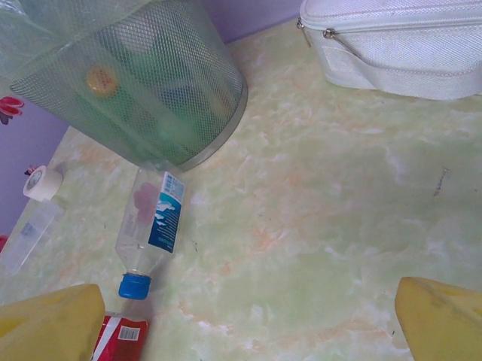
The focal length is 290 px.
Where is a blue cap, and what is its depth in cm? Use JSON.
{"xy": [134, 285], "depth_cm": 30.7}
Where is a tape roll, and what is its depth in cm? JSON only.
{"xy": [42, 184], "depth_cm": 55.8}
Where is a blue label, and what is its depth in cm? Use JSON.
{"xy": [163, 232], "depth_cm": 32.9}
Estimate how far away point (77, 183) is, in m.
0.553
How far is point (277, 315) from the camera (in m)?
0.257
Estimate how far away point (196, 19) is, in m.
0.321
